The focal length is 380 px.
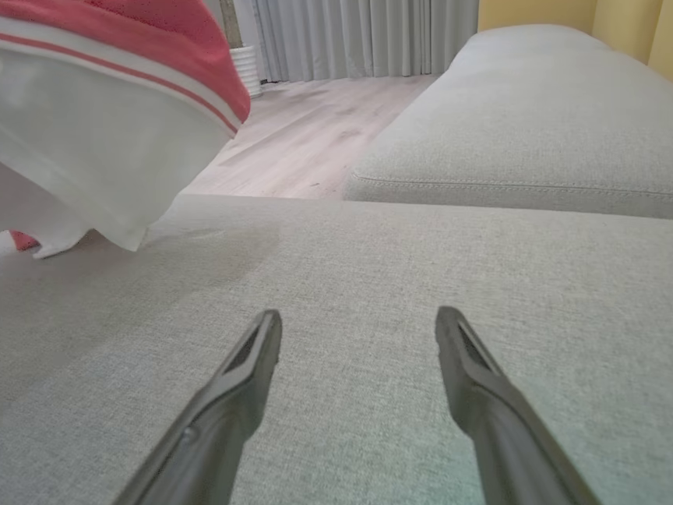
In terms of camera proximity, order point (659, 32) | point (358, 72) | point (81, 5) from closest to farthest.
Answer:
point (81, 5), point (659, 32), point (358, 72)

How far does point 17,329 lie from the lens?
0.23 meters

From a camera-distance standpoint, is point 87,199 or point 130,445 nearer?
point 130,445

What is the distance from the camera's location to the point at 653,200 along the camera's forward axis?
1.300 ft

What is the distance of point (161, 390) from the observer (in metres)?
0.17

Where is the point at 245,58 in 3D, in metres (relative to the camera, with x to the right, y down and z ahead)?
(-0.685, -1.464, 3.083)

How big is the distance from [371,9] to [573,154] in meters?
3.38

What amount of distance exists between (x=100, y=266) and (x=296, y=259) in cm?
15.0

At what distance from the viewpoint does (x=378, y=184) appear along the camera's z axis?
52.4cm

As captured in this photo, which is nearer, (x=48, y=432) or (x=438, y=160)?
(x=48, y=432)

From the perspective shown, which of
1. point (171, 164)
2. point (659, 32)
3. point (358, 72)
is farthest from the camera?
point (358, 72)

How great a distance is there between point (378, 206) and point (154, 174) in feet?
0.58

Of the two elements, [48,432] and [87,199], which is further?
[87,199]

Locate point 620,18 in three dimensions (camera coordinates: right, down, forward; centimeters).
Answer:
(105.6, -87.4, 142.7)

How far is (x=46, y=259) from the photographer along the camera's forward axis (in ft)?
1.04

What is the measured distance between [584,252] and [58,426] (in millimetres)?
297

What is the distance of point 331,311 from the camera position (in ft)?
0.67

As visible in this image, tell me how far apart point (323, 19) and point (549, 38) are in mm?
2536

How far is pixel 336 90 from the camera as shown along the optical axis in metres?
3.10

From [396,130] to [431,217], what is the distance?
35.3 cm

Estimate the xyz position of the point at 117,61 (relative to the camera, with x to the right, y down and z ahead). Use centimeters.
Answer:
(-12.6, -11.0, 23.5)

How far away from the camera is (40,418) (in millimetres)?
170

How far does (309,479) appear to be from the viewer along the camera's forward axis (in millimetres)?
128
